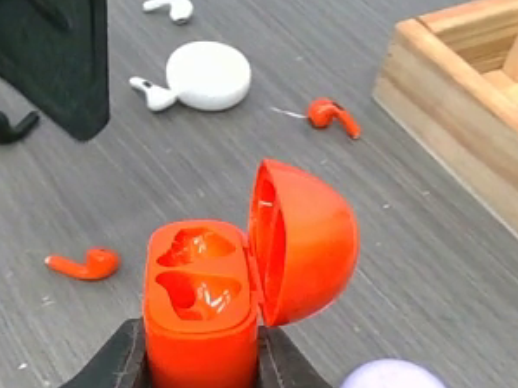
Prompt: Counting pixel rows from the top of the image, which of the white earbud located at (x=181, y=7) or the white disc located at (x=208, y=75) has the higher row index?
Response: The white disc.

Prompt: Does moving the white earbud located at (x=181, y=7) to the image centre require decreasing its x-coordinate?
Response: No.

